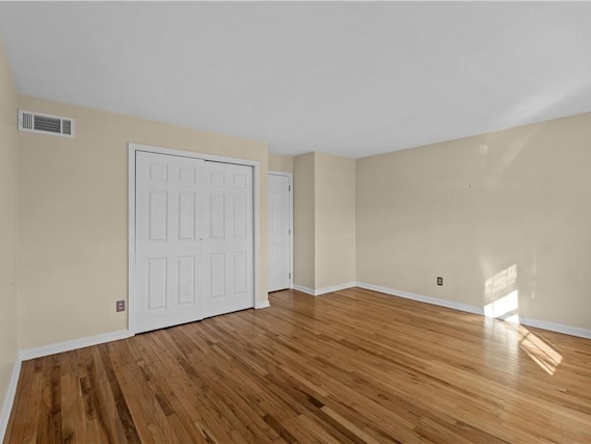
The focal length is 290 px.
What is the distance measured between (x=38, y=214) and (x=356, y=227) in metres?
4.41

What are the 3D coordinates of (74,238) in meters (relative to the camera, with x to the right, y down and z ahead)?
(-2.16, 0.16, 2.99)

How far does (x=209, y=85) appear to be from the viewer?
254 cm

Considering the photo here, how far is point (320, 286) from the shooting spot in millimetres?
4922

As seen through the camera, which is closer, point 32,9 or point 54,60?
point 32,9

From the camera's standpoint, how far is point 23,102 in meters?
2.79

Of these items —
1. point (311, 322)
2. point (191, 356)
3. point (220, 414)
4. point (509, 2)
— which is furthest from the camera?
point (311, 322)

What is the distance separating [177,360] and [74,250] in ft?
4.89

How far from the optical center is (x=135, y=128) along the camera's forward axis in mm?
3335

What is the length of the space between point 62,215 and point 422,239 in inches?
177

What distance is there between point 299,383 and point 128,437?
1.14 m

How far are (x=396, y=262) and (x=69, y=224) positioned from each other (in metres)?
4.34

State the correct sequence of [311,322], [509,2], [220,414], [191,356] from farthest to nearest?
[311,322]
[191,356]
[220,414]
[509,2]

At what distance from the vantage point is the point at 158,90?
105 inches

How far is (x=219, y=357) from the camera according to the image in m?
2.75

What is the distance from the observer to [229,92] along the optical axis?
8.71 ft

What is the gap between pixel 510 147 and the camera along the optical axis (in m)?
3.53

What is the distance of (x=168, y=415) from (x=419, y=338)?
2432 mm

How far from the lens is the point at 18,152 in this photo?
2.71m

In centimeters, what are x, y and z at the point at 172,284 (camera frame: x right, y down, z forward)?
(-146, 75, 360)

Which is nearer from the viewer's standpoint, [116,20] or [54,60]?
[116,20]

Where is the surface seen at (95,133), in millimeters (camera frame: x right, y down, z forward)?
(-2033, -900, 3098)

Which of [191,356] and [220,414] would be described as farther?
[191,356]
